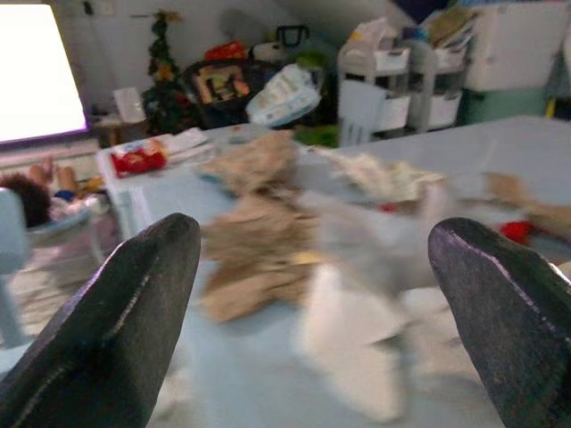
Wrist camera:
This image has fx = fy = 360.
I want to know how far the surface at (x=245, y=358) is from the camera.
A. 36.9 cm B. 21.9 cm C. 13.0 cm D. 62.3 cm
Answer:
B
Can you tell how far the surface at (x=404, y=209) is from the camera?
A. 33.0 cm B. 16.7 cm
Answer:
A
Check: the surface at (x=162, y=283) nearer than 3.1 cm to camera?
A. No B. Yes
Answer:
A
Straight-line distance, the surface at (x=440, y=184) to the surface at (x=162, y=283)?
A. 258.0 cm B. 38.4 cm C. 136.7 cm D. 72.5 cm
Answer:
B
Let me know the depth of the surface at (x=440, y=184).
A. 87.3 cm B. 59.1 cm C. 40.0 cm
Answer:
C
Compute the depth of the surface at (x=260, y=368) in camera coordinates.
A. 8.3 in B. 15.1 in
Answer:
A
